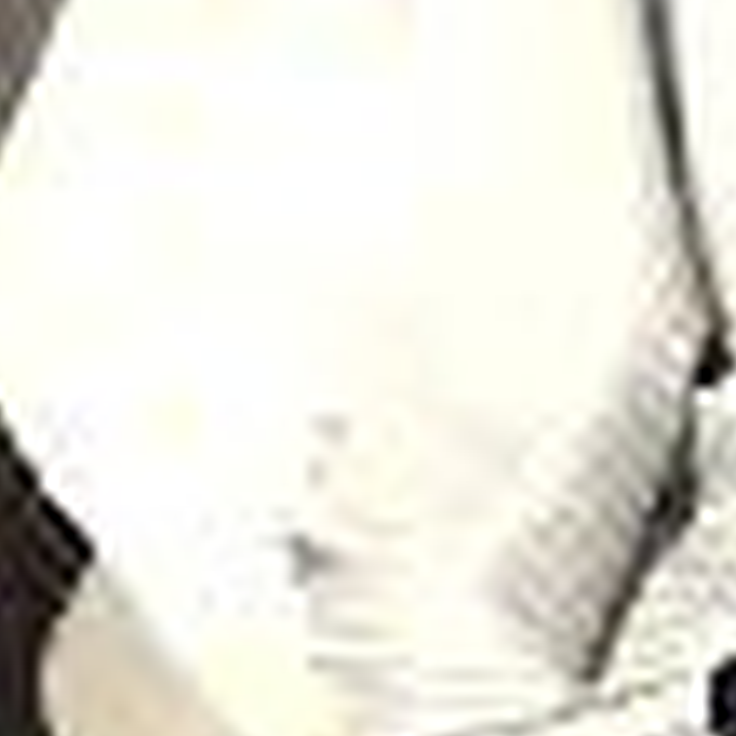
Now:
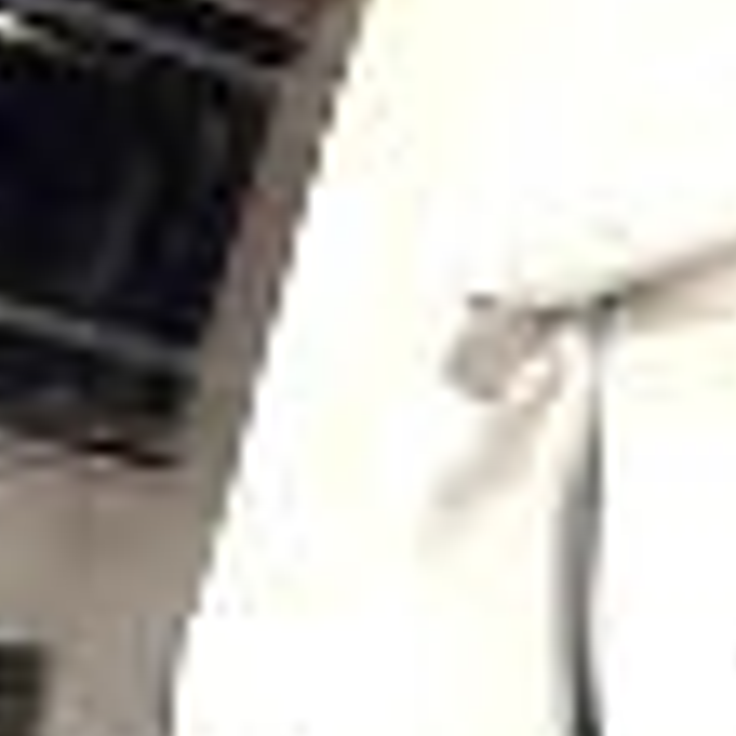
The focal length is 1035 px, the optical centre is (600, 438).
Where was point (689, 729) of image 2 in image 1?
out of view
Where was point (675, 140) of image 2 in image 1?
out of view
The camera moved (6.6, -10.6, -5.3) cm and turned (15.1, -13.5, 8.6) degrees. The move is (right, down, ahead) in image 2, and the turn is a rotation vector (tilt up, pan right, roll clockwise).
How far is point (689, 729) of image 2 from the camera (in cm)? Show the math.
Same point in image 1: out of view, so can't triangulate
Estimated depth ~ 27.4 cm
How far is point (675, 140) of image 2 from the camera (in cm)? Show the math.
Same point in image 1: out of view, so can't triangulate
Estimated depth ~ 41.7 cm
